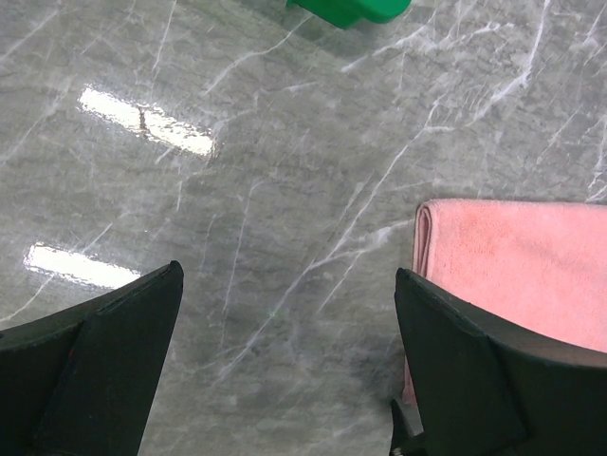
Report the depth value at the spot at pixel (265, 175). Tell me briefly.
It's about 26.8 centimeters away.
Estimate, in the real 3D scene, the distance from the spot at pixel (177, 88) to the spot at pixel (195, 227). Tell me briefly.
Estimated: 9.3 centimeters.
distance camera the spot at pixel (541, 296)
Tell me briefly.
Roughly 33.5 centimeters.
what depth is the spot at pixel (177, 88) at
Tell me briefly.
It's roughly 24.4 centimeters from the lens.
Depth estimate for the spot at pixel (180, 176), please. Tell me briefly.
About 25.1 centimeters.
